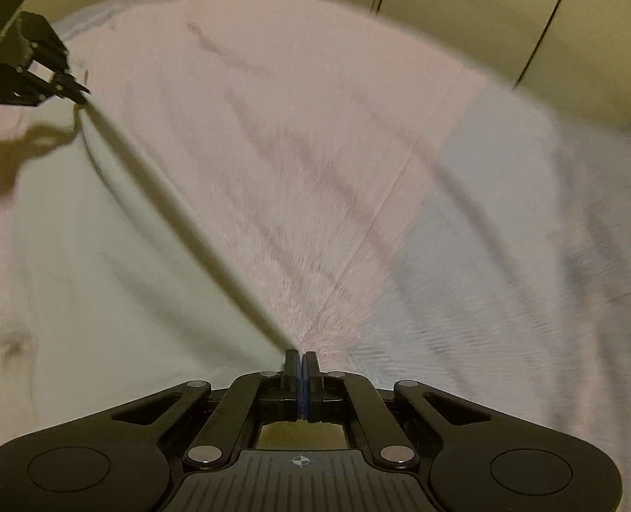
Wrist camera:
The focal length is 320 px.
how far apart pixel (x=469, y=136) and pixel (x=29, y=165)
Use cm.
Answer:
62.3 cm.
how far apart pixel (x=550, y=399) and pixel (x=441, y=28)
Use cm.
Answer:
166.2 cm.
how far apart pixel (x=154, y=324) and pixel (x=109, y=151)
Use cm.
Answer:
23.0 cm.
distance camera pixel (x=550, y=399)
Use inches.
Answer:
8.9 in.
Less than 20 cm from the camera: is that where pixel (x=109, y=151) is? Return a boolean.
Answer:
False
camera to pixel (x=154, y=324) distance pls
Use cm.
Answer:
21.8 cm.
